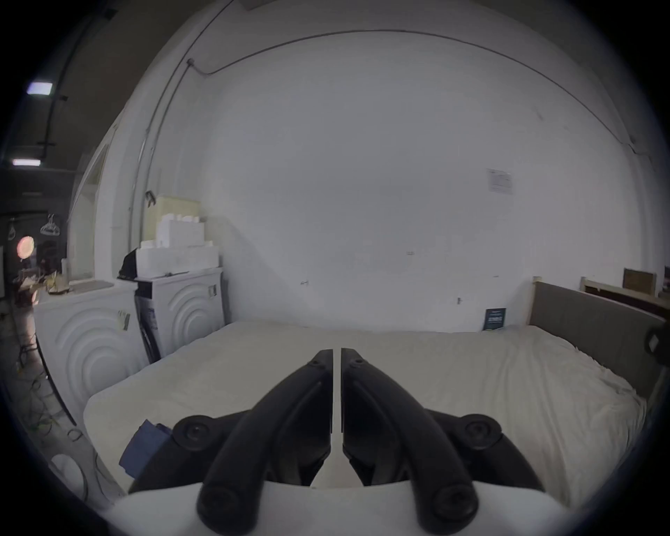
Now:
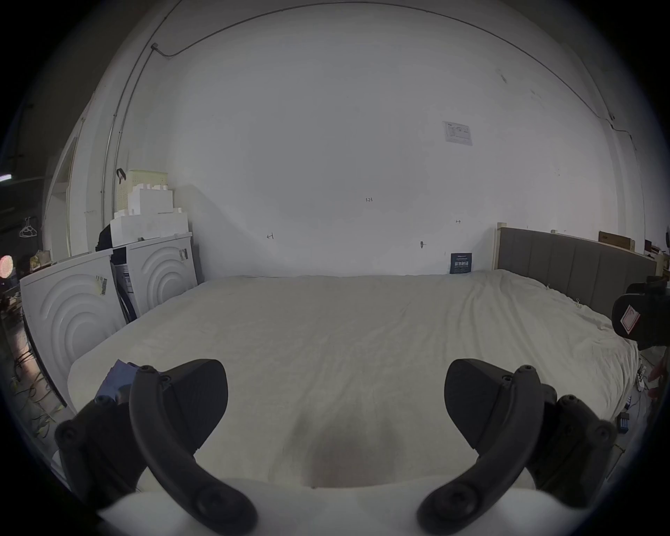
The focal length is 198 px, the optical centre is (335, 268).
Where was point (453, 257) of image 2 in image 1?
[488, 313]
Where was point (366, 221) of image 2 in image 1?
[405, 275]
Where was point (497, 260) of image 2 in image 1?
[530, 315]
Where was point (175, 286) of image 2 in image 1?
[201, 323]
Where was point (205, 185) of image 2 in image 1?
[238, 220]
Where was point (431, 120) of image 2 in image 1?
[474, 167]
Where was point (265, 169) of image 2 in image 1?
[303, 211]
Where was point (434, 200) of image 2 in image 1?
[474, 255]
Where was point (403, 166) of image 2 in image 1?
[446, 219]
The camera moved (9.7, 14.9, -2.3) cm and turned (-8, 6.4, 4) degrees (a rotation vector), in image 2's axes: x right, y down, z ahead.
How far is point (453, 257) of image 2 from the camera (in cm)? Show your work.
In image 1: (488, 313)
Lens distortion: too large to triangulate
Estimated depth ≈ 120.1 cm
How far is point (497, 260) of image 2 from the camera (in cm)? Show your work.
In image 1: (530, 315)
Lens distortion: too large to triangulate
Estimated depth ≈ 107.8 cm
